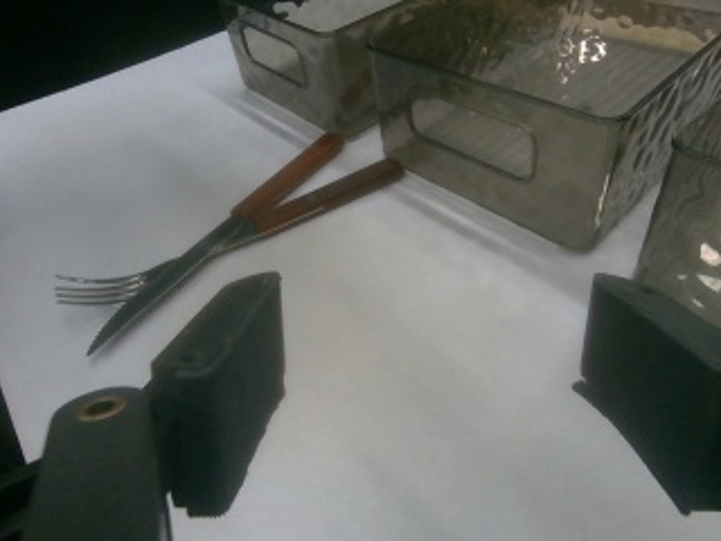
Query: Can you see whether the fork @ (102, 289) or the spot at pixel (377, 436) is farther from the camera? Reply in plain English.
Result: Of the fork @ (102, 289) and the spot at pixel (377, 436), the camera is farther from the fork @ (102, 289).
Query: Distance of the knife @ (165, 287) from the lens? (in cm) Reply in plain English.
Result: In this image, the depth of the knife @ (165, 287) is roughly 26.4 centimeters.
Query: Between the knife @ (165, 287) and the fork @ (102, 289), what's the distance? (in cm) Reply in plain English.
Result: Between the knife @ (165, 287) and the fork @ (102, 289), the distance is 3.9 centimeters.
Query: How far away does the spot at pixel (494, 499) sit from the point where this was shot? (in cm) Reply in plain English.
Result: The camera is separated from the spot at pixel (494, 499) by 17.1 centimeters.
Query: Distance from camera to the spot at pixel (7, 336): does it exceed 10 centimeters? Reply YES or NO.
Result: YES.
